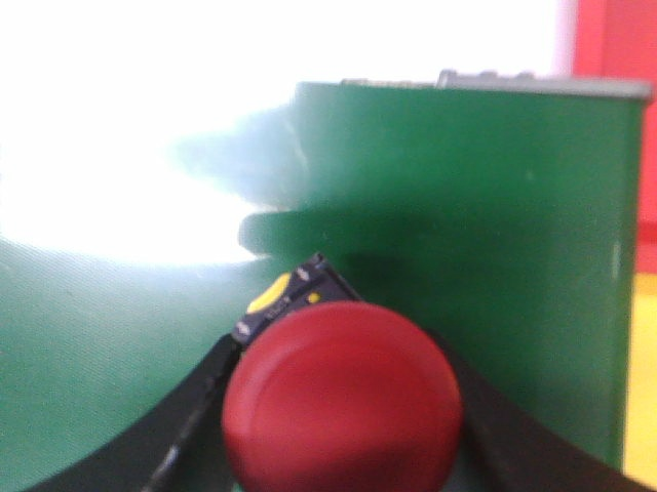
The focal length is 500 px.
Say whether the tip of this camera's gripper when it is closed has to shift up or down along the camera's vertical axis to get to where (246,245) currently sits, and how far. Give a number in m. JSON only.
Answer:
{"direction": "up", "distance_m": 0.028}

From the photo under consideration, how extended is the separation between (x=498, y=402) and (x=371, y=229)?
10.0cm

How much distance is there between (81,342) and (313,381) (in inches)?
4.90

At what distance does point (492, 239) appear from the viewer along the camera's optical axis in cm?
18.0

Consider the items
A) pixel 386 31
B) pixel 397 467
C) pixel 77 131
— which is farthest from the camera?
pixel 386 31

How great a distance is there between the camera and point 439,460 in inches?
3.03

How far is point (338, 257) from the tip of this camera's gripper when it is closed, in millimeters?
65

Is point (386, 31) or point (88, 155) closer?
point (88, 155)

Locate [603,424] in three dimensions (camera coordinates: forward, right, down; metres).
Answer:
(0.183, 0.100, 0.069)

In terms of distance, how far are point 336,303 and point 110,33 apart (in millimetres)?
161

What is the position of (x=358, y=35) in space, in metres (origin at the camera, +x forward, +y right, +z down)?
(0.240, 0.016, -0.094)

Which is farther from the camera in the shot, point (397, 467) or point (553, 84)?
point (553, 84)

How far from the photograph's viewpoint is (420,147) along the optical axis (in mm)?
178

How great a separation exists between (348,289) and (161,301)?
3.45 inches

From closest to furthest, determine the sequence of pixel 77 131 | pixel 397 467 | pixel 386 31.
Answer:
1. pixel 397 467
2. pixel 77 131
3. pixel 386 31

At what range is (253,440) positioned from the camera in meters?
0.076

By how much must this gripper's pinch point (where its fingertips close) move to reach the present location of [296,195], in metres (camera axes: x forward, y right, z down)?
(0.059, -0.013, -0.045)

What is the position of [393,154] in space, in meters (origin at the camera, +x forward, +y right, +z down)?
(0.178, 0.024, -0.028)

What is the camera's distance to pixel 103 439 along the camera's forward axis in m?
0.172

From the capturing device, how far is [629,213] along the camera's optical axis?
0.605 ft

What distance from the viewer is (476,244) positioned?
0.591ft

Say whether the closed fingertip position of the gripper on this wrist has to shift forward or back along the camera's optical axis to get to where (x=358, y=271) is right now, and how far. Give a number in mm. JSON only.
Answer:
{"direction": "forward", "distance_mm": 61}

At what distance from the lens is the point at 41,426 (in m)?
0.171

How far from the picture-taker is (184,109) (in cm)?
17.3

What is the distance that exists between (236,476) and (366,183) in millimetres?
117

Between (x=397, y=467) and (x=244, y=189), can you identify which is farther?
(x=244, y=189)

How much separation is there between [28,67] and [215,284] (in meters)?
0.096
